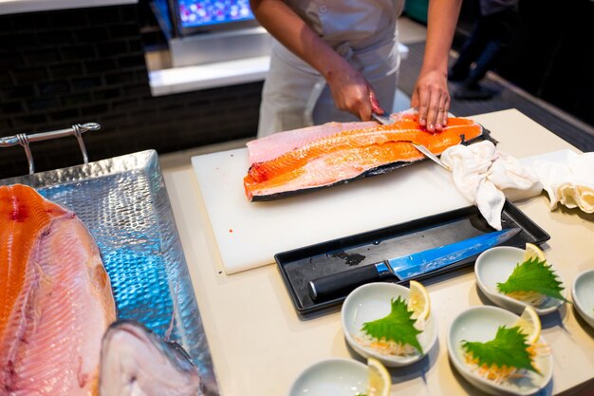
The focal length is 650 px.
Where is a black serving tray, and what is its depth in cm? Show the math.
Position in the image: (394, 248)
Edges: (282, 274), (527, 217)
Size in the image = sqrt((527 - 282)^2 + (274 - 217)^2) = 252 px
Physical size ≈ 36.1 cm
Distance = focal length * physical size / size in the image = 650 * 36.1 / 252 = 93.1 cm
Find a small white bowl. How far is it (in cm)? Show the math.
Position in the image: (485, 332)
Edges: (455, 318), (538, 390)
Size in the image = sqrt((538 - 455)^2 + (390 - 318)^2) = 110 px
Physical size ≈ 13.4 cm
Distance = focal length * physical size / size in the image = 650 * 13.4 / 110 = 79.2 cm
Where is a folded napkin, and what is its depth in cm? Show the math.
Position in the image: (489, 177)
Edges: (444, 151), (538, 193)
Size in the image = sqrt((538 - 444)^2 + (193 - 151)^2) = 103 px
Physical size ≈ 16.1 cm
Distance = focal length * physical size / size in the image = 650 * 16.1 / 103 = 101.6 cm
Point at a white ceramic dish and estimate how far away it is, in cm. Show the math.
Position in the image: (379, 309)
Edges: (347, 296), (427, 352)
Size in the image = sqrt((427 - 347)^2 + (352 - 296)^2) = 98 px
Physical size ≈ 12.3 cm
Distance = focal length * physical size / size in the image = 650 * 12.3 / 98 = 81.6 cm
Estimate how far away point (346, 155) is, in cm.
107.7
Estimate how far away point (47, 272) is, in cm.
85.5
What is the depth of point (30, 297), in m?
0.82
